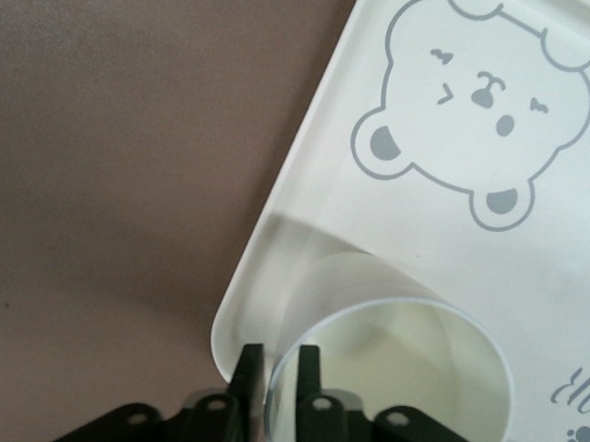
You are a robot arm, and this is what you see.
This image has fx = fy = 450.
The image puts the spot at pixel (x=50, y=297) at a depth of 21.0 centimetres.
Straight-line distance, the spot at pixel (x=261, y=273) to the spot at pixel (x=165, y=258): 4.5 centimetres.
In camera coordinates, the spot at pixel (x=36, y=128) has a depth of 19.4 centimetres.
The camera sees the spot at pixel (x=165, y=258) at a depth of 20.9 centimetres.
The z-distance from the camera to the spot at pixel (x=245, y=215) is 20.7 centimetres.
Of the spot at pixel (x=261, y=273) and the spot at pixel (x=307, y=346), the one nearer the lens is the spot at pixel (x=307, y=346).
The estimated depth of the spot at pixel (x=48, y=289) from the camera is 20.9 centimetres.
